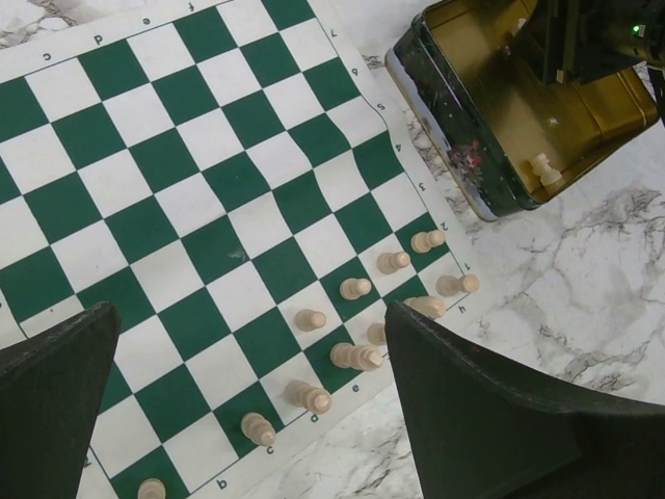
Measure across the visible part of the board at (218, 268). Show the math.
True size ~ 33.3 cm
Edge pixels: (81, 26), (316, 439)
Apparent size = sqrt((316 - 81)**2 + (439 - 26)**2) = 475 px
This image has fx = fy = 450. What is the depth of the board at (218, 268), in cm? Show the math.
Depth = focal length * true size / apparent size = 450 * 33.3 / 475 = 31.5 cm
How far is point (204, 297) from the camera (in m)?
0.307
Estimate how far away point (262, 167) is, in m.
0.329
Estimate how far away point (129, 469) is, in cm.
27.9
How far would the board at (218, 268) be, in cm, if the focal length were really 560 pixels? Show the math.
Depth = focal length * true size / apparent size = 560 * 33.3 / 475 = 39.3 cm
